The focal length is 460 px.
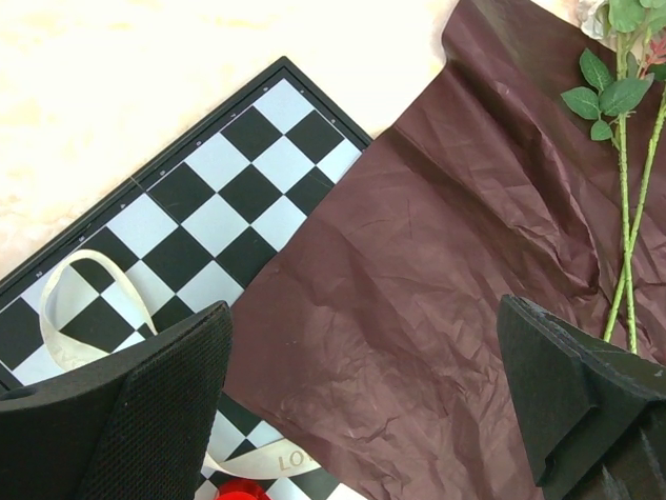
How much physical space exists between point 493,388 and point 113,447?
12.50 inches

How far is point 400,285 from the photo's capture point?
13.78 inches

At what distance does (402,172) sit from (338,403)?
0.186 metres

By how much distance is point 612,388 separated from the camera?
0.255 ft

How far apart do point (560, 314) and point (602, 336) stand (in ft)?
0.185

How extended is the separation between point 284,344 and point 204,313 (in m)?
0.202

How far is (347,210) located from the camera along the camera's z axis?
35.9 centimetres

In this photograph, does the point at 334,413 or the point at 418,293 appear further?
the point at 418,293

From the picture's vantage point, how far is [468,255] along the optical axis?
0.359 metres

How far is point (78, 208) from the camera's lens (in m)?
0.359

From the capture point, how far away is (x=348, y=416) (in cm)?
32.4

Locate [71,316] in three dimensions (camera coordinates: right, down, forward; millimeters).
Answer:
(-178, 45, 324)

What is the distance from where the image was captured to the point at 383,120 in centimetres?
40.4

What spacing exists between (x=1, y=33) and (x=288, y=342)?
1.107 ft

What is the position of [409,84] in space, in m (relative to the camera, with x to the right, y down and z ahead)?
(0.072, -0.153, 0.415)

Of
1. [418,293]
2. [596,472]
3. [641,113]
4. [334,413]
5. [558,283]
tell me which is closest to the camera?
[596,472]

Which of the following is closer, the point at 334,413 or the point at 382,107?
the point at 334,413

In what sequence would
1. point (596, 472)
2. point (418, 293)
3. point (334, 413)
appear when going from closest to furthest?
1. point (596, 472)
2. point (334, 413)
3. point (418, 293)

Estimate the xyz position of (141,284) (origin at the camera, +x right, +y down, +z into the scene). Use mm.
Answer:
(-135, 25, 334)

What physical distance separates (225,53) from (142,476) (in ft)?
1.249

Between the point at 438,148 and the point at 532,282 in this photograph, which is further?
the point at 438,148

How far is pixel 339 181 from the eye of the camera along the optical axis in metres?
0.364

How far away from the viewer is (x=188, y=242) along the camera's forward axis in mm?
344
